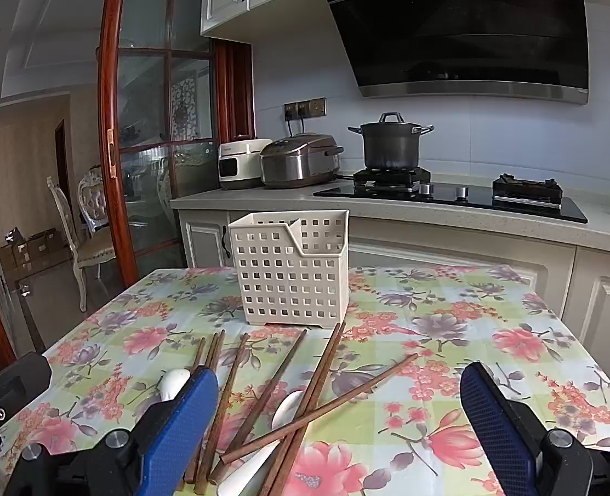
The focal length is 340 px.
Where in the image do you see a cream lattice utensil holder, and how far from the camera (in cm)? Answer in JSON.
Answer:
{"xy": [290, 270], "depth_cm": 43.6}

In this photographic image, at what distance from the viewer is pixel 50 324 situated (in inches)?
84.43

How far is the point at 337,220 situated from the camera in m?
0.481

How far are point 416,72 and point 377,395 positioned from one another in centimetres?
118.9

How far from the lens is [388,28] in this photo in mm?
1024

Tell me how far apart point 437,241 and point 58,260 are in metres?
4.925

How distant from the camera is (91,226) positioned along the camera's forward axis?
3022mm

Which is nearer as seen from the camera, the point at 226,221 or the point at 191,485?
the point at 191,485

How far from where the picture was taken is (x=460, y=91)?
106.6 centimetres

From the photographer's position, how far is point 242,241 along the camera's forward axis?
0.440 meters

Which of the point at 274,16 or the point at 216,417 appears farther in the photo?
the point at 274,16

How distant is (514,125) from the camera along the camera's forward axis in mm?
1046

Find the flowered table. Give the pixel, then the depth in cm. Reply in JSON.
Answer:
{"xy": [448, 473], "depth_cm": 20.7}

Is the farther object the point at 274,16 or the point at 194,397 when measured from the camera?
the point at 274,16

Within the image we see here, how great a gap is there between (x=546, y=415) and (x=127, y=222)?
5.297 feet

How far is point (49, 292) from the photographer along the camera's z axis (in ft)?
9.448

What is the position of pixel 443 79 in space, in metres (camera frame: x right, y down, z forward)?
(0.491, -0.641, 1.068)

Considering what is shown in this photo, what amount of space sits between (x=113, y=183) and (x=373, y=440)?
148.9 centimetres

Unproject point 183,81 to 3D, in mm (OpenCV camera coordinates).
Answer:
(-661, -897, 1575)
